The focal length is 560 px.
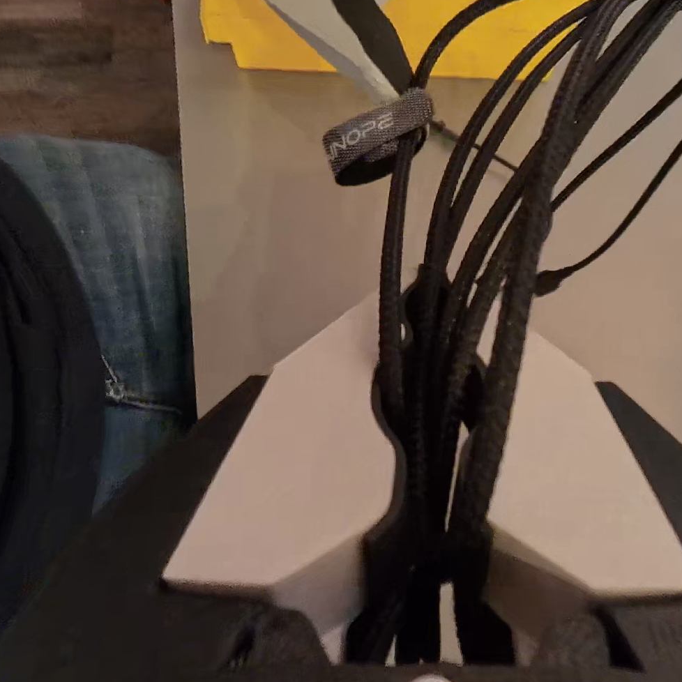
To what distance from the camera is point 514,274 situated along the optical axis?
9.8 centimetres

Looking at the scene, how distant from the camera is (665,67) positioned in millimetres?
478

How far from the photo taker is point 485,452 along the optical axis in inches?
3.07

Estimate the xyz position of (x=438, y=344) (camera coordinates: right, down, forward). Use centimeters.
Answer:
(1.9, 0.1, 10.3)

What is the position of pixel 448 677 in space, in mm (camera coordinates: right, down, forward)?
(11, 31, 52)

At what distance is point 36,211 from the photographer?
0.411 meters

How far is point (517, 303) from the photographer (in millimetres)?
95

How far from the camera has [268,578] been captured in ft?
0.221

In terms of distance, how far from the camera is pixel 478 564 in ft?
0.235

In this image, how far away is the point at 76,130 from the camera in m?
1.386

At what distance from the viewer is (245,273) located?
15.18 inches
